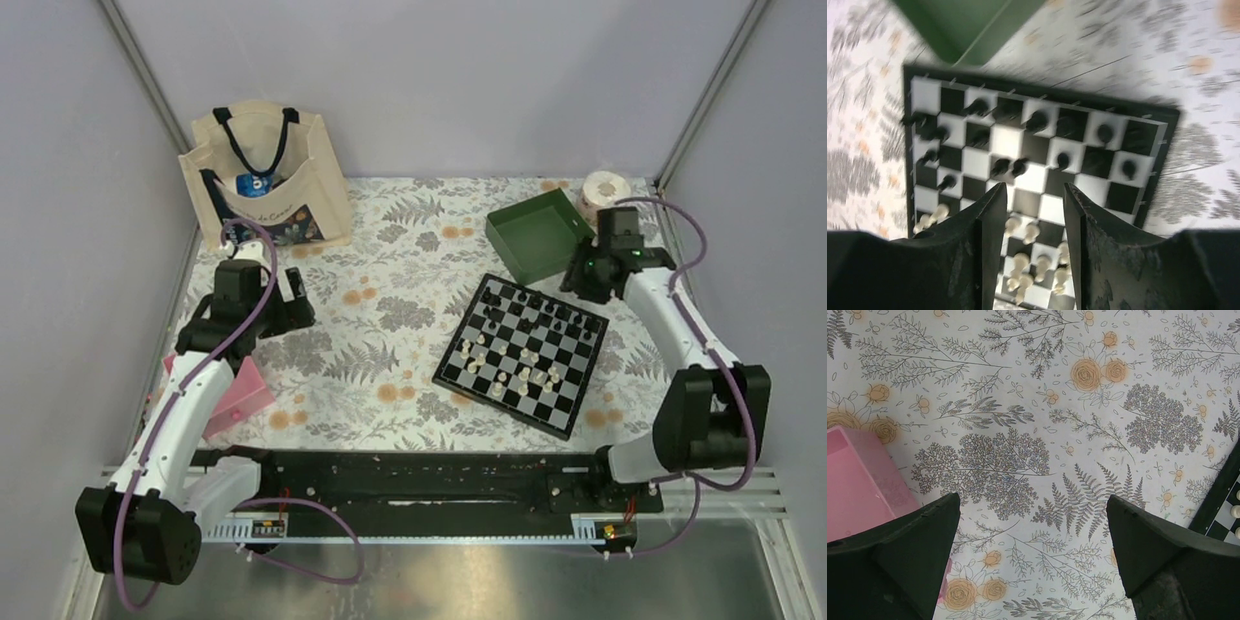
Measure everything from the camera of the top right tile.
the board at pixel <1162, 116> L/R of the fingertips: right
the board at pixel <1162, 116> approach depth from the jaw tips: 8.8 cm
